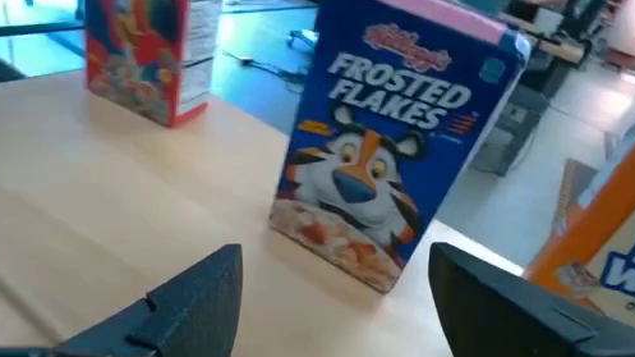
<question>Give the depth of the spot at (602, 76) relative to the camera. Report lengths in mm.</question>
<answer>~5473 millimeters</answer>
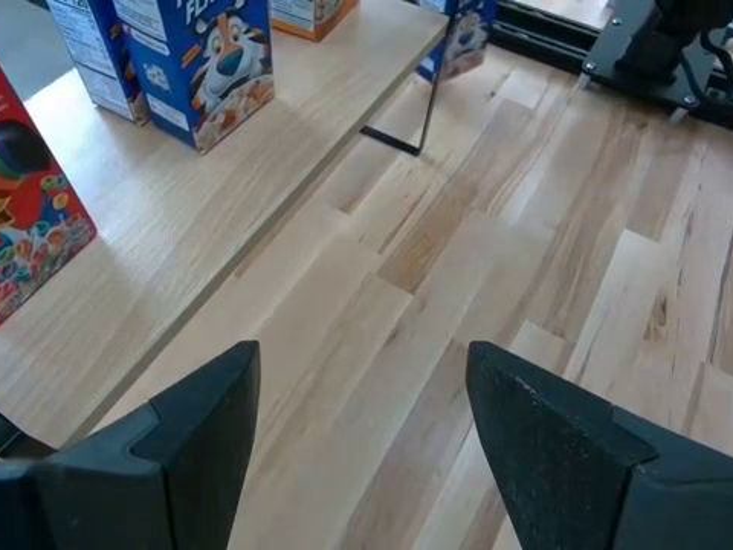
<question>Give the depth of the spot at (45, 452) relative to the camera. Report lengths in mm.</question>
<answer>~197 millimeters</answer>
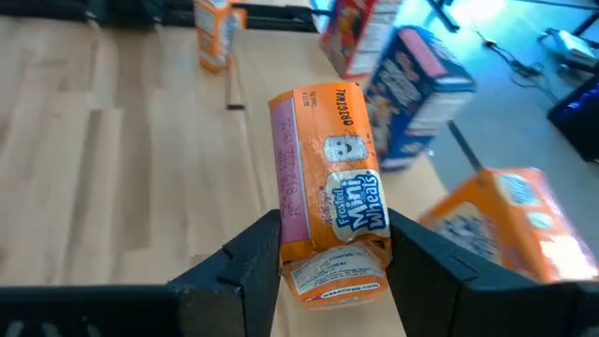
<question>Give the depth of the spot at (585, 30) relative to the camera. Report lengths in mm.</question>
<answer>~2837 millimeters</answer>
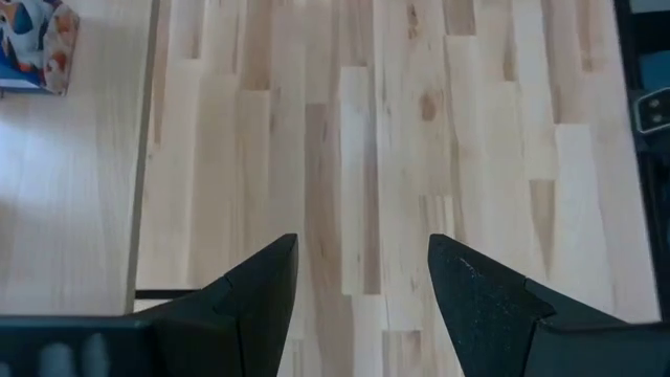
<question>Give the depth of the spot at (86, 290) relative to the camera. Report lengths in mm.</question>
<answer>~247 millimeters</answer>
